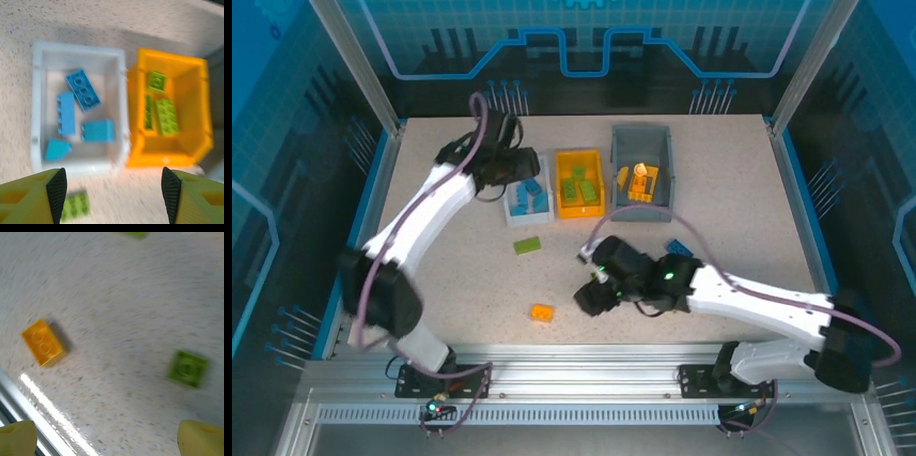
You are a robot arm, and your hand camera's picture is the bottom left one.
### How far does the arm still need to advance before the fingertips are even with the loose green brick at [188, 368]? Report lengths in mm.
Approx. 104 mm.

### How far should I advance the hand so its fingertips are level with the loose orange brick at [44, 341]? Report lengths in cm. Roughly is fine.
Looks like 14 cm.

